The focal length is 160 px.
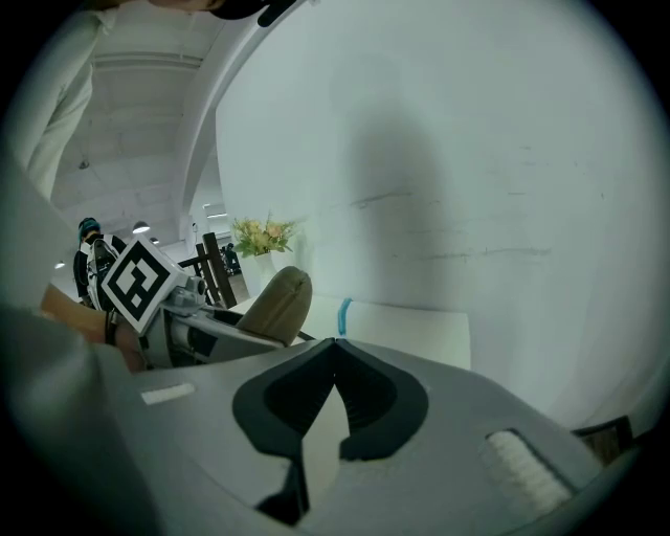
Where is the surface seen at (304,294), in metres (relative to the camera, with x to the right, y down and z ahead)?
(-0.032, 0.029, 0.160)

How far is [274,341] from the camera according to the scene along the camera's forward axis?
0.444 ft

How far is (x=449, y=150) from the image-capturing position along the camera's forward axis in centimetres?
22.4

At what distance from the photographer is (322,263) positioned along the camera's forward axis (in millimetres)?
513

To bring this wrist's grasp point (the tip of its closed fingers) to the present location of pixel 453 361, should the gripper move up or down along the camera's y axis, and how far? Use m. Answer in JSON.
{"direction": "down", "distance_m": 0.106}

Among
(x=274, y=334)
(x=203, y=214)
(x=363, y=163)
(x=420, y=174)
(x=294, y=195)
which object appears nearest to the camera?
(x=274, y=334)

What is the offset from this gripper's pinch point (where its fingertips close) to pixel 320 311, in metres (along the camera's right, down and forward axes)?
(-0.037, 0.083, 0.357)

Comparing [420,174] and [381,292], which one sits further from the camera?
[381,292]

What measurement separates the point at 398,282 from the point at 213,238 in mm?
2335

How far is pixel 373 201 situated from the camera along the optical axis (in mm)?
353

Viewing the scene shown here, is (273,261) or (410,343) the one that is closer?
(410,343)

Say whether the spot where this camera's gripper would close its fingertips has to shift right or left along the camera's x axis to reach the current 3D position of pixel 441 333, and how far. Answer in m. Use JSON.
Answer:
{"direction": "right", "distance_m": 0.219}

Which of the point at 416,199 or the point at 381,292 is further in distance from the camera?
the point at 381,292

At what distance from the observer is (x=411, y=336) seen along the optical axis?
0.288m

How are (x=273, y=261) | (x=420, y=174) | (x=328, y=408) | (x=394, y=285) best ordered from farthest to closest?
(x=273, y=261), (x=394, y=285), (x=420, y=174), (x=328, y=408)

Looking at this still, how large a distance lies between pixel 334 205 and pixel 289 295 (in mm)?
335

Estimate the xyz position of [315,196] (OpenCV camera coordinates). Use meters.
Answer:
(-0.059, -0.208, 0.447)

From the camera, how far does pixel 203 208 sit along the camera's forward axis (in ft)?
11.295

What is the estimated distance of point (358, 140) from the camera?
319 mm

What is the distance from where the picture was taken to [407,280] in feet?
1.186

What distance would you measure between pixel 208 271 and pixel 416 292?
137.42 inches

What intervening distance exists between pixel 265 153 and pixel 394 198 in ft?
1.765

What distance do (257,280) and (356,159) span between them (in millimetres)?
832

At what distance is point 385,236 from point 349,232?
102 mm

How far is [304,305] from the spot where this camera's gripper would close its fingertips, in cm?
6.2

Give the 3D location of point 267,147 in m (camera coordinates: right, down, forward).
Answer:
(-0.263, -0.461, 0.500)

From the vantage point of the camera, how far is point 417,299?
36.0cm
